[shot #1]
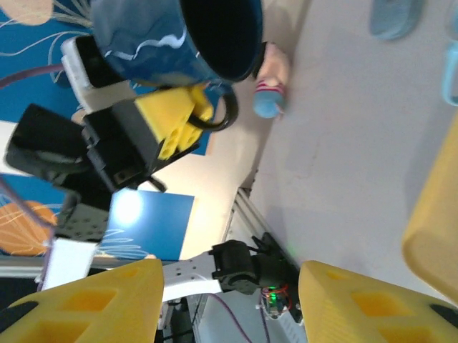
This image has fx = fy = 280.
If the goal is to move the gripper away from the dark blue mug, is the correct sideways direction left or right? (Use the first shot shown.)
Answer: right
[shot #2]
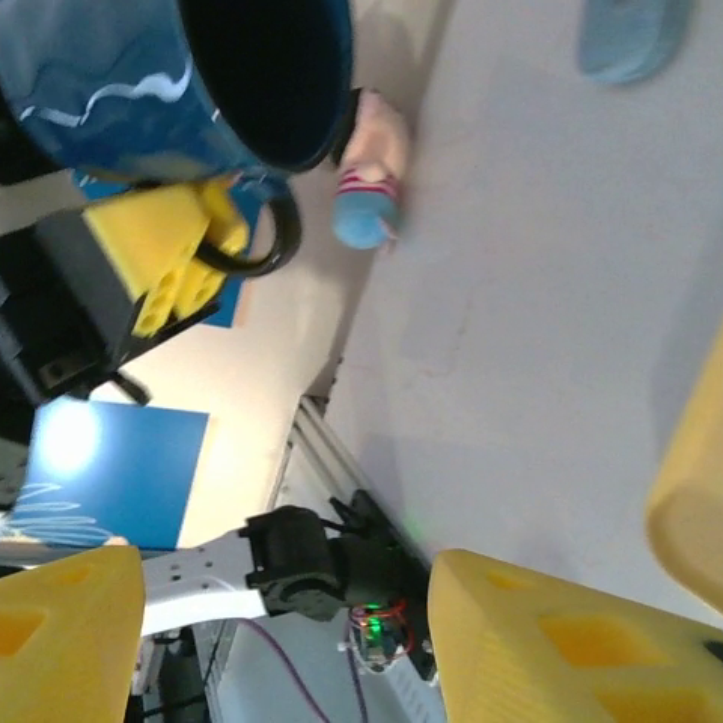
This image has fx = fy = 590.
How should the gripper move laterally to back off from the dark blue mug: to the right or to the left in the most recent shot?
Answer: right
